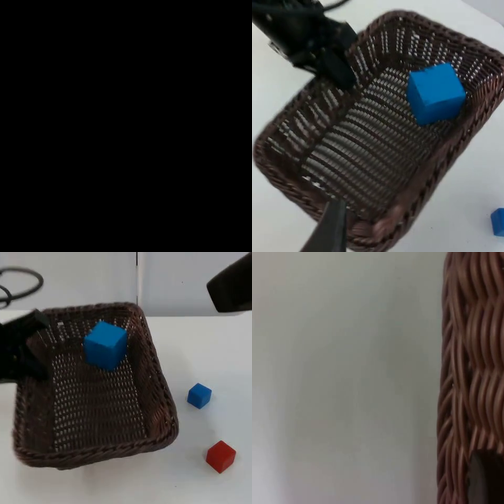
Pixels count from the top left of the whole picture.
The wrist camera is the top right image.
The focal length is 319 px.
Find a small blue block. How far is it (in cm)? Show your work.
Pixel: (500, 221)
Edges: (499, 208), (499, 236)
Size in the image = 236 - 208 = 28 px
Actual size: about 3.8 cm
Distance from the camera = focal length * actual size / size in the image = 319 * 3.8 / 28 = 43.3 cm
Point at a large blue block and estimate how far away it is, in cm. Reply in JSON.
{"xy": [435, 94], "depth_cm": 43.1}
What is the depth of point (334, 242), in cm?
8.4
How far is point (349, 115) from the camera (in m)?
0.511
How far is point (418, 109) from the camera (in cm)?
46.5
